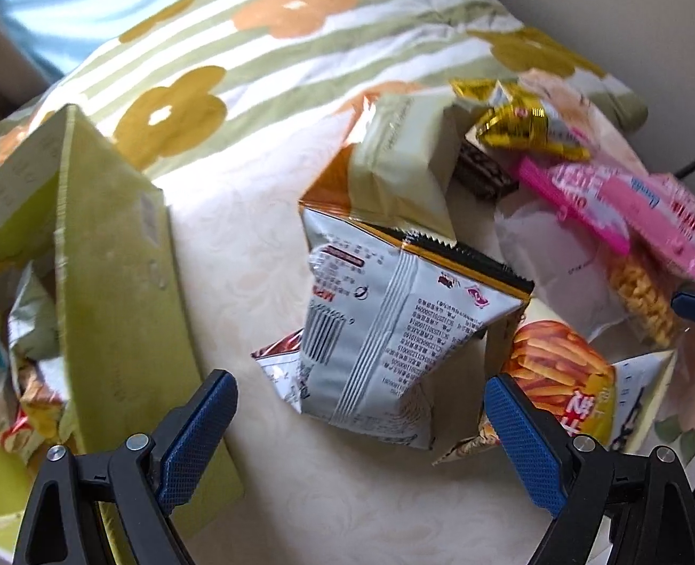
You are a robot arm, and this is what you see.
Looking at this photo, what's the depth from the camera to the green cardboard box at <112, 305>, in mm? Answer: 121 millimeters.
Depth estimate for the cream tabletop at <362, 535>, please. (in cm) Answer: 16.7 centimeters.
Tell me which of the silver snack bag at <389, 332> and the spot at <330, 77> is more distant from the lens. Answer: The spot at <330, 77>.
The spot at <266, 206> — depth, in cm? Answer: 23.4 centimeters.
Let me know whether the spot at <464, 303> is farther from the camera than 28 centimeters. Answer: Nope.
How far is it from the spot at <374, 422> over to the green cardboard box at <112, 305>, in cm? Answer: 13.1 centimeters.
